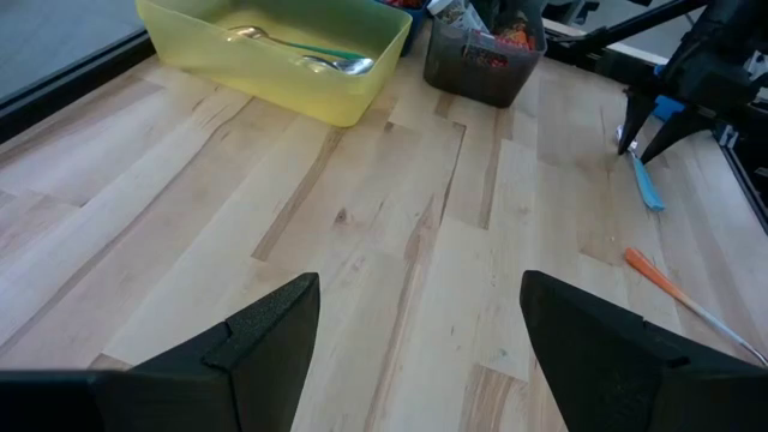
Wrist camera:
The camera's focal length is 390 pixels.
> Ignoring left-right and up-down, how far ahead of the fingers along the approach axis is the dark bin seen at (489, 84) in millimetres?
414
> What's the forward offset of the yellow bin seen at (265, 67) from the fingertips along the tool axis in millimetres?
316
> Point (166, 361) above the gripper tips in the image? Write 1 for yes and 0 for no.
0
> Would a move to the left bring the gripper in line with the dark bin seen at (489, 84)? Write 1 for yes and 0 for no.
0
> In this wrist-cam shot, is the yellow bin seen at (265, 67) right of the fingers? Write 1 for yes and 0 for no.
0
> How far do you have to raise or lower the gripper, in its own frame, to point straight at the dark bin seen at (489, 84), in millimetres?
up: 49
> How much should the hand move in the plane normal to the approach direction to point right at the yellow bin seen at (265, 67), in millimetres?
left: 132, up: 66
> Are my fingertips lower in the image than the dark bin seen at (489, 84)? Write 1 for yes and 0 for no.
1
